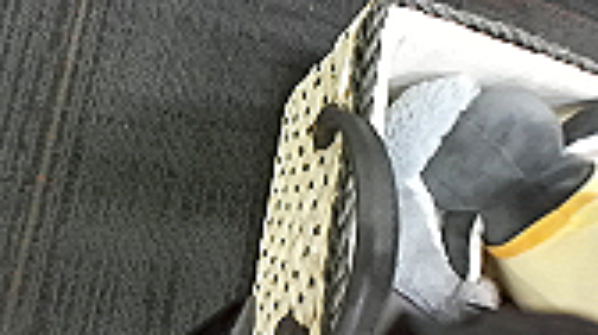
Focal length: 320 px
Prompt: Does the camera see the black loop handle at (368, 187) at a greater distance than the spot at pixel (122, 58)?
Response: no

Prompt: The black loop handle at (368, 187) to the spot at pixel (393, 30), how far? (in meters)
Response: ~0.106 m

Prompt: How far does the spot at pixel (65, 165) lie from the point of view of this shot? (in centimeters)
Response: ~27.4 cm

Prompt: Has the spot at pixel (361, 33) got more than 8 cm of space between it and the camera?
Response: yes

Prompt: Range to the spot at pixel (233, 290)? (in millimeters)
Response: ~305 mm

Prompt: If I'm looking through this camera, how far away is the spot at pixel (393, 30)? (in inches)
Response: ~6.8 in

